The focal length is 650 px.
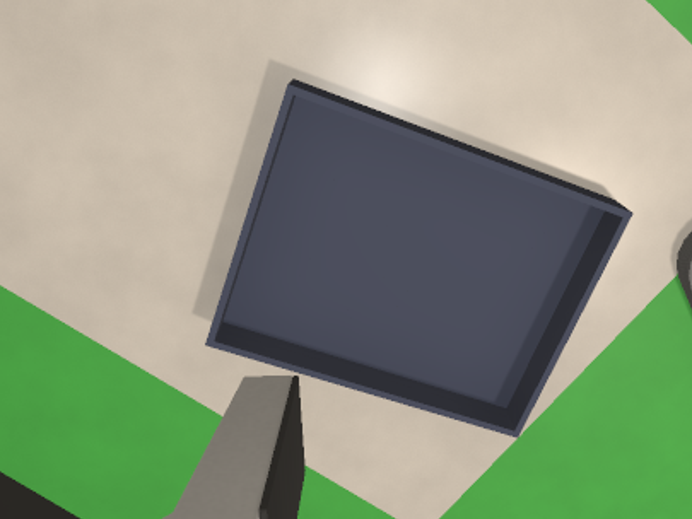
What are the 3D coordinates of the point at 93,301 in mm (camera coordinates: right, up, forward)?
(-146, -24, 392)

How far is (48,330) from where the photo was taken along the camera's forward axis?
402mm

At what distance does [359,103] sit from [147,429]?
0.808 feet

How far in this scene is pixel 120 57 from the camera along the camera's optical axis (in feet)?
1.12

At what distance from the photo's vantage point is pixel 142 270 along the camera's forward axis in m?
0.38

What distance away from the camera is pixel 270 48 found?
13.28 inches

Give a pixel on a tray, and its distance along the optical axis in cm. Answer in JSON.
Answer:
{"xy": [410, 263], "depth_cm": 37.5}

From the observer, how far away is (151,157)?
1.182 ft

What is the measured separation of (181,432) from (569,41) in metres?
0.33

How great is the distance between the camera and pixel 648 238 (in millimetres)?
368

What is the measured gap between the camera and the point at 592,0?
32.3 cm

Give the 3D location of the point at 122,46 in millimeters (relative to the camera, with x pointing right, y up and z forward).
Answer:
(-114, 109, 340)

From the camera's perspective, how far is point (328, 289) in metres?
0.38
